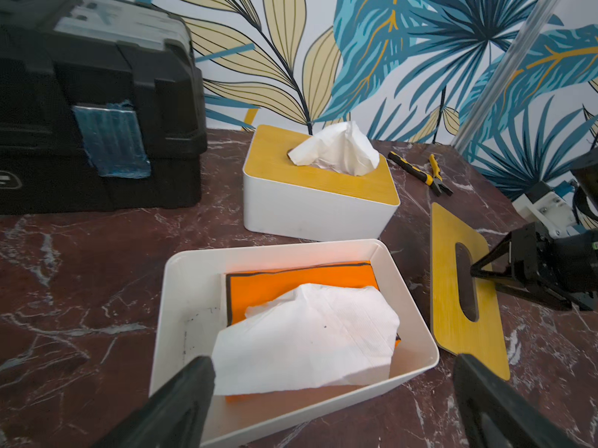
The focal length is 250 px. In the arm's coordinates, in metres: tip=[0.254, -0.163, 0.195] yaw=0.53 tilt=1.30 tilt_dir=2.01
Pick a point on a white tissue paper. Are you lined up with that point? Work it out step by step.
White tissue paper: pixel (317, 338)
Spot straight below the gripper: (266, 446)
Error right in the picture ≈ 0.018 m
Error up in the picture ≈ 0.055 m
Picture right, in the arm's axes = (cos(yaw), sin(yaw)) = (cos(0.53), sin(0.53)) = (0.863, 0.506)
Picture up, in the arm's axes = (-sin(yaw), cos(yaw)) = (-0.506, 0.863)
Move = error right × picture right + error up × picture up = 0.018 × (0.863, 0.506) + 0.055 × (-0.506, 0.863) = (-0.012, 0.057) m
Goal = tip + move = (0.254, -0.163) + (-0.012, 0.057) = (0.242, -0.106) m
Distance to move = √((-0.012)² + 0.057²) = 0.058 m
Lined up (within 0.02 m)? 0.058 ≥ 0.02, so no
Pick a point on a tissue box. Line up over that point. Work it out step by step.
Tissue box: pixel (309, 202)
Spot straight below the gripper: (266, 446)
Error right in the picture ≈ 0.003 m
Error up in the picture ≈ 0.222 m
Picture right, in the arm's axes = (cos(yaw), sin(yaw)) = (cos(0.53), sin(0.53)) = (0.863, 0.506)
Picture up, in the arm's axes = (-sin(yaw), cos(yaw)) = (-0.506, 0.863)
Move = error right × picture right + error up × picture up = 0.003 × (0.863, 0.506) + 0.222 × (-0.506, 0.863) = (-0.110, 0.193) m
Goal = tip + move = (0.254, -0.163) + (-0.110, 0.193) = (0.144, 0.030) m
Distance to move = √((-0.110)² + 0.193²) = 0.222 m
Lined up to begin with (within 0.02 m)? 0.222 ≥ 0.02, so no
